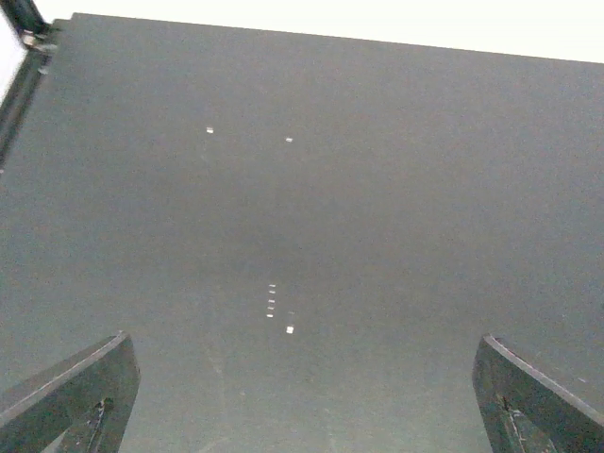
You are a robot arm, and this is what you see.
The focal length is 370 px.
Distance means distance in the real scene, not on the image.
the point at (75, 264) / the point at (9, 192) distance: 10.3 cm.
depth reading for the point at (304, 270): 33.7 cm.
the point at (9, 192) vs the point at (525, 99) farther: The point at (525, 99).
